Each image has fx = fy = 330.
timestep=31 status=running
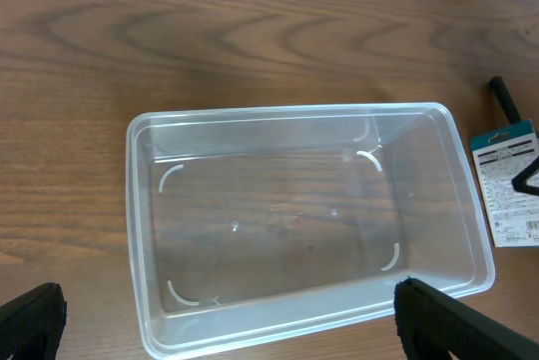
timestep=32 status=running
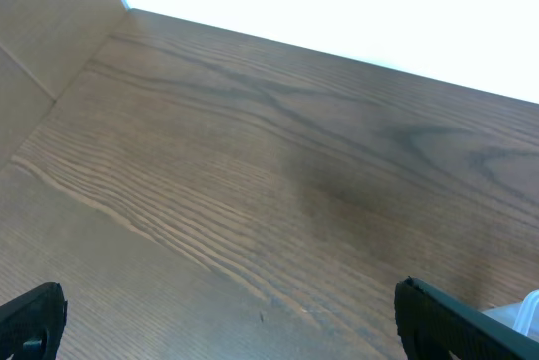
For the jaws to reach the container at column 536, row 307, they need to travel 20.9 cm to the right, 10.8 cm down and 9.4 cm forward.
